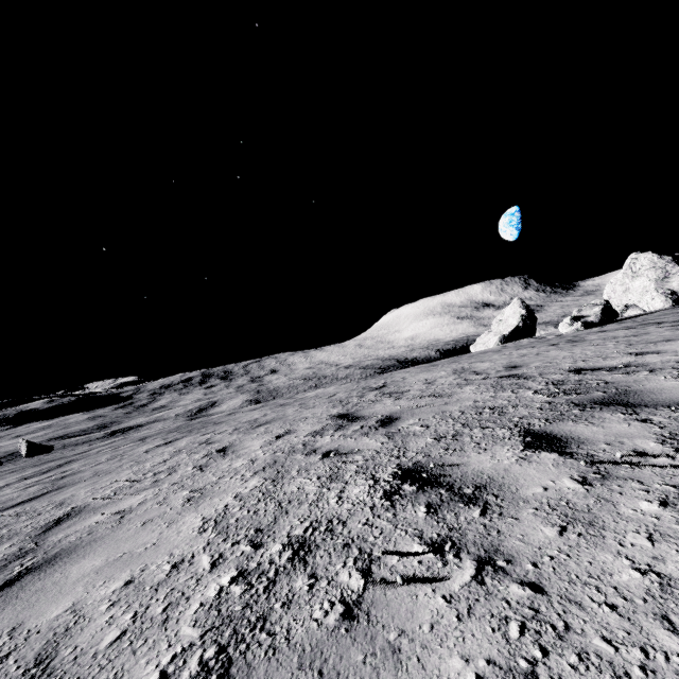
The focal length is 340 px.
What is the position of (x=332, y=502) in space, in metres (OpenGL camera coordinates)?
(-0.05, -1.17, -2.44)

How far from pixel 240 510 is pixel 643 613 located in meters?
2.43

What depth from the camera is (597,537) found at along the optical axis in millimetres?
1435

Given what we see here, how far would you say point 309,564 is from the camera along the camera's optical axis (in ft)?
5.81

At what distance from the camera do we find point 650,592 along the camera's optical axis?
1.13 metres

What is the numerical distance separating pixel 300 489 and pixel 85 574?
1514 mm

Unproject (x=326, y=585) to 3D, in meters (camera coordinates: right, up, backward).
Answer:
(-0.06, -1.14, -1.58)

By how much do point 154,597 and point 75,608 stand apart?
1.62 ft

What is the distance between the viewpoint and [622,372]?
14.2 feet

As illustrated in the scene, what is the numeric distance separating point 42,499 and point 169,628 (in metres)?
5.41

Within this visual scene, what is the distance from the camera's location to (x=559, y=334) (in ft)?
55.3

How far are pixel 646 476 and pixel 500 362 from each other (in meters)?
7.62

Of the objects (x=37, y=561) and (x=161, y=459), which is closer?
(x=37, y=561)

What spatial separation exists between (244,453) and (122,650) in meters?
3.42

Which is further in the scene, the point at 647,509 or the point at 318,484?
the point at 318,484

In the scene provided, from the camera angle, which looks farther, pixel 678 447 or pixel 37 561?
pixel 37 561

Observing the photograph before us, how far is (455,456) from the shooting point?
2.72m

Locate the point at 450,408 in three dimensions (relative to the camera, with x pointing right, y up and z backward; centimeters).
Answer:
(148, -93, -453)

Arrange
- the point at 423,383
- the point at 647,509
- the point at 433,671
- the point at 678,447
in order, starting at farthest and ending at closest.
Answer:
the point at 423,383 > the point at 678,447 > the point at 647,509 > the point at 433,671

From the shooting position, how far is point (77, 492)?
202 inches

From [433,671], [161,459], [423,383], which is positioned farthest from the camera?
[423,383]

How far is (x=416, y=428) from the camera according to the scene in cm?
393

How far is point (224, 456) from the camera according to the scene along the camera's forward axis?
502 centimetres
